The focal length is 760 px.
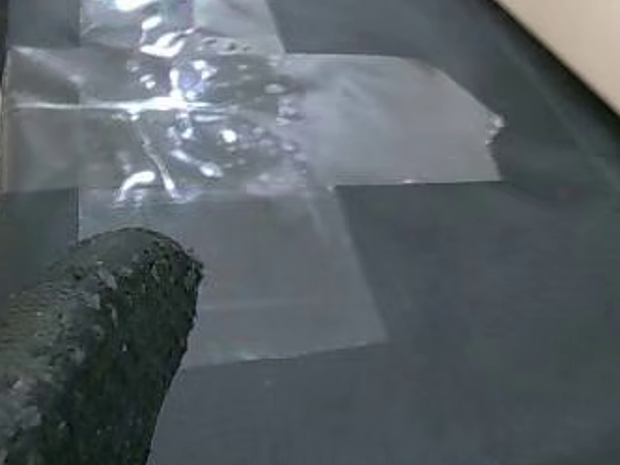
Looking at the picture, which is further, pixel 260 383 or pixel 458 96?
pixel 458 96

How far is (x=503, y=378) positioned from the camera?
161 mm

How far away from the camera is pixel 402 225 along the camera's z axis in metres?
0.191

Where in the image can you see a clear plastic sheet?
(217, 92)

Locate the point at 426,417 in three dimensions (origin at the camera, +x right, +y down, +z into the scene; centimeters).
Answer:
(2.4, 3.7, 15.2)

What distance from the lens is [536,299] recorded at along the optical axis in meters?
0.179

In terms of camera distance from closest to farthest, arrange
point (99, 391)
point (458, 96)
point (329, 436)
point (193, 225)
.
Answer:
point (99, 391)
point (329, 436)
point (193, 225)
point (458, 96)

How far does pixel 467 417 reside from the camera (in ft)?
0.504

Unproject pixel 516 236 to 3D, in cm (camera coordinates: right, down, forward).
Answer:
(5.5, 0.1, 19.5)

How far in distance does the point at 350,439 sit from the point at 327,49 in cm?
13.7

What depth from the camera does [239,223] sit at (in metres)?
0.183

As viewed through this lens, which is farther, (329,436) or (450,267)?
(450,267)

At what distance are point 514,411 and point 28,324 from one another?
4.38 inches

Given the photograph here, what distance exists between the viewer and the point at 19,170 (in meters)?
0.184

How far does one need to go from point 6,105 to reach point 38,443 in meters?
0.158

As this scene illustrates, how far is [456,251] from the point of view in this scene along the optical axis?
18.7 cm

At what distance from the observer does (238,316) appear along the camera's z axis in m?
0.164

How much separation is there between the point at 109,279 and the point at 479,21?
0.224 meters
